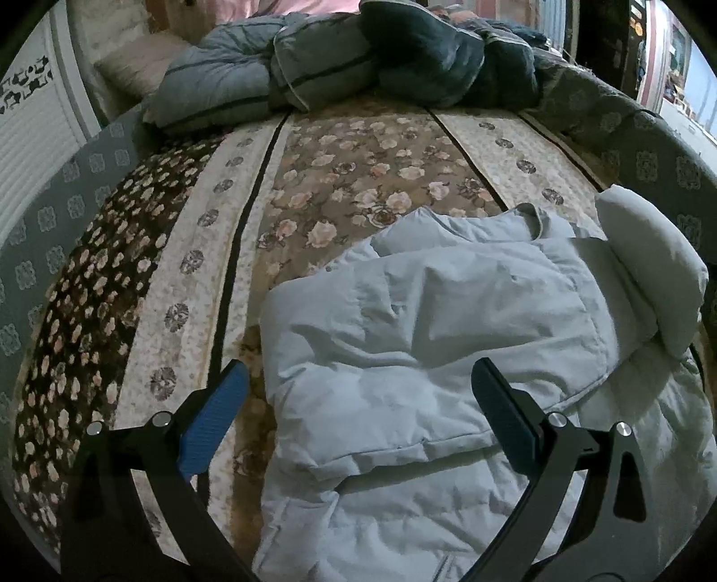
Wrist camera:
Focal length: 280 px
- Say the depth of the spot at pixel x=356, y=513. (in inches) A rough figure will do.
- The spot at pixel x=356, y=513 sits about 6 inches away.
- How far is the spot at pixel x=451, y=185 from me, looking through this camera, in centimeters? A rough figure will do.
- Maybe 44 centimeters.
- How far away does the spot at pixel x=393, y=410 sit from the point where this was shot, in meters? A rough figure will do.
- That's 0.18 meters.
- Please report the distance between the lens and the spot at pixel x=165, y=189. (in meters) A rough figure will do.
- Roughly 0.57 meters.
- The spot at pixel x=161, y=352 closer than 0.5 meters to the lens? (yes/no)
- Yes
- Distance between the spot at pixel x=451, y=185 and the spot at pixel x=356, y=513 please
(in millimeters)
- About 470 millimeters.
